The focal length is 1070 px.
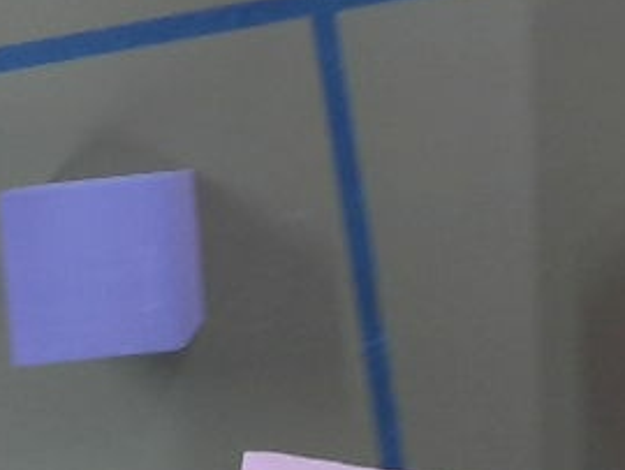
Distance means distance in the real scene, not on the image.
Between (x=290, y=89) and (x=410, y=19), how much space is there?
5.5cm

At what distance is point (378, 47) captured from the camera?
42.8 centimetres

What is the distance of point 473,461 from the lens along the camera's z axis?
0.444 meters

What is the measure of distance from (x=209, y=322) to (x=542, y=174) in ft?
0.485

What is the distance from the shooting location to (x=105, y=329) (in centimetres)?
38.0

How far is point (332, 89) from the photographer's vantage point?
43.0 centimetres

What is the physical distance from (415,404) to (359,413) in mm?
23

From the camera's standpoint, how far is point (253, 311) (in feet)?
1.445

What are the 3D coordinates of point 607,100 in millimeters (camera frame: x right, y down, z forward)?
(118, -54, 428)

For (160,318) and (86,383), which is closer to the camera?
(160,318)

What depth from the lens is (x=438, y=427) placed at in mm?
443

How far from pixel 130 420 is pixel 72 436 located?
25 millimetres

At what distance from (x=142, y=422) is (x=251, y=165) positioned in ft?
0.380

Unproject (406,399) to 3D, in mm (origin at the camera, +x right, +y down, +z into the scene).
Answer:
(38, 67, 442)

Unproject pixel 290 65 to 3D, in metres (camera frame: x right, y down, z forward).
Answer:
(-0.009, -0.068, 0.430)

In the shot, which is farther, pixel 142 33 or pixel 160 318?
pixel 142 33

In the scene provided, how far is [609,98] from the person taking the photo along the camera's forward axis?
1.404ft

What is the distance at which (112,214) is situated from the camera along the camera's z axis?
0.376m

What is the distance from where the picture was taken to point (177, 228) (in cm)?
39.9

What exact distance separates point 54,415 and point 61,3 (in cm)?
16.9
